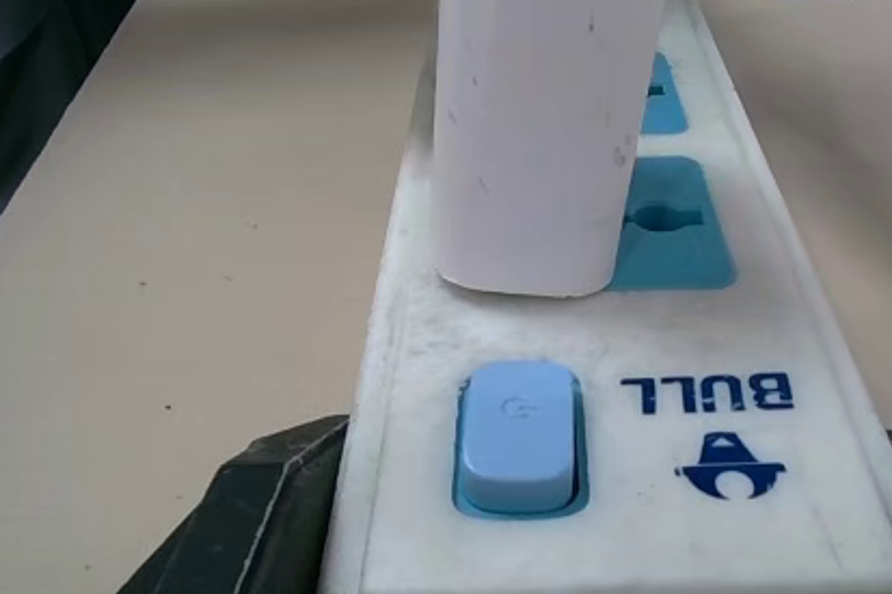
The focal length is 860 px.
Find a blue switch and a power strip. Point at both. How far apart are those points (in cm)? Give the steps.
Blue switch: at (515, 435), depth ~ 8.0 cm
Power strip: at (616, 480), depth ~ 8.1 cm
Difference in the image plane ~ 1.1 cm
Depth difference = 8.1 - 8.0 = 0.1 cm
Distance = sqrt(difference in the image plane**2 + depth difference**2) = sqrt(1.1**2 + 0.1**2) = 1.1 cm
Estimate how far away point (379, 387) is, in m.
0.090
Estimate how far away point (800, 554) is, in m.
0.073
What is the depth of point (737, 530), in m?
0.076
